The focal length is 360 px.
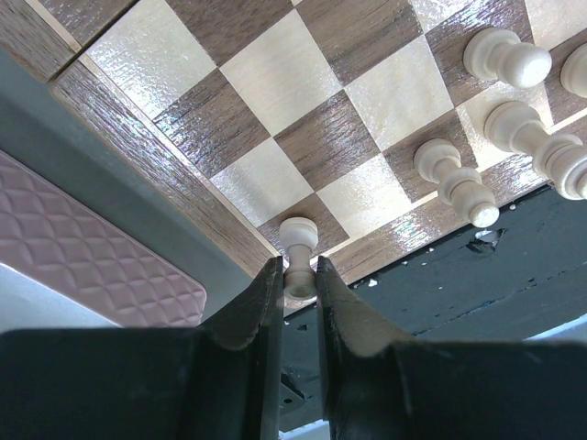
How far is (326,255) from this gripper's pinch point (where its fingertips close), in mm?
23

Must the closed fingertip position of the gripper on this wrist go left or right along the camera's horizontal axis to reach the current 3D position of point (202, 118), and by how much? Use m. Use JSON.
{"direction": "left", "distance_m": 0.035}

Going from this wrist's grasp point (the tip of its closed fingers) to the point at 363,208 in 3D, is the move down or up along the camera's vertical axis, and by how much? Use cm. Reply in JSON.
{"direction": "up", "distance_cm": 2.4}

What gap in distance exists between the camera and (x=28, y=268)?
13.2 centimetres

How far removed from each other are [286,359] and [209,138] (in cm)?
17.6

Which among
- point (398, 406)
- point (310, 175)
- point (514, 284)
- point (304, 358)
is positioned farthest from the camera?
point (304, 358)

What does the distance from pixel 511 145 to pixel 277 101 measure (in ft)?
0.275

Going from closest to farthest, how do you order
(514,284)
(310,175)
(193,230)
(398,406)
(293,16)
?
(398,406)
(293,16)
(310,175)
(193,230)
(514,284)

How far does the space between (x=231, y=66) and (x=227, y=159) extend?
1.32 inches

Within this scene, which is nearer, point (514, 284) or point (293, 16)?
point (293, 16)

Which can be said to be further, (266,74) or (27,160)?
(27,160)

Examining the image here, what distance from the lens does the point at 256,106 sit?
0.412 feet

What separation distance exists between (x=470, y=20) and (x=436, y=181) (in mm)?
54

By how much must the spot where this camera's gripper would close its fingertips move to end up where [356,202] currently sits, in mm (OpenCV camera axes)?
(24, -27, 3)

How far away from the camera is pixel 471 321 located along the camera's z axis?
0.233 metres

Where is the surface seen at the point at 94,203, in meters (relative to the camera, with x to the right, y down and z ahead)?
(-0.098, -0.008, 0.172)

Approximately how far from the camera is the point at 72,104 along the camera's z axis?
12.0 centimetres

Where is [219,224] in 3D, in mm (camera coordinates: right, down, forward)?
(-34, 2, 153)

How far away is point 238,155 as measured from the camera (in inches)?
5.33

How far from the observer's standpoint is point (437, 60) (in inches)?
4.75

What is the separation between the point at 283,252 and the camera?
0.165 m

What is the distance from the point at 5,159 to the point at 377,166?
0.157 metres

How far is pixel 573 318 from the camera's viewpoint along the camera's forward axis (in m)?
0.239

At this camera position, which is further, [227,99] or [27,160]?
[27,160]

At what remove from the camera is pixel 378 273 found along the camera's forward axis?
0.212 metres

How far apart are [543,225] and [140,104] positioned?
0.681 feet

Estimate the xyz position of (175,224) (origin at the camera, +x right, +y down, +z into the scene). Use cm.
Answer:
(-6.2, 0.2, 18.2)
